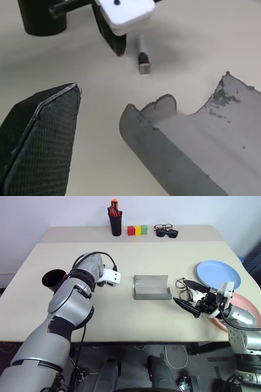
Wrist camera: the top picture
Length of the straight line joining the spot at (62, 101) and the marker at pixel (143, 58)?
304 mm.
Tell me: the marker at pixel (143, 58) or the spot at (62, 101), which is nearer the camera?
The spot at (62, 101).
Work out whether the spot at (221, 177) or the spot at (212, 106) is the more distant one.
The spot at (212, 106).
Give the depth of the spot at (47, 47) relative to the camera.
443 mm.
